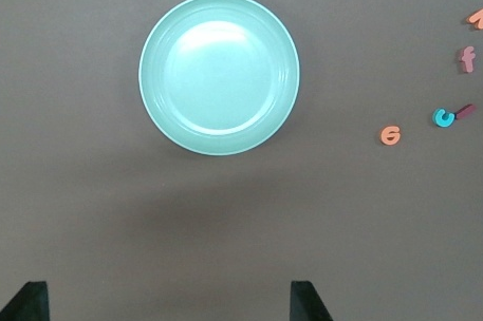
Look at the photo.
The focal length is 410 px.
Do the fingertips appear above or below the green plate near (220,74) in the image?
below
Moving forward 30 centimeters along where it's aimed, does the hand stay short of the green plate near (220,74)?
yes
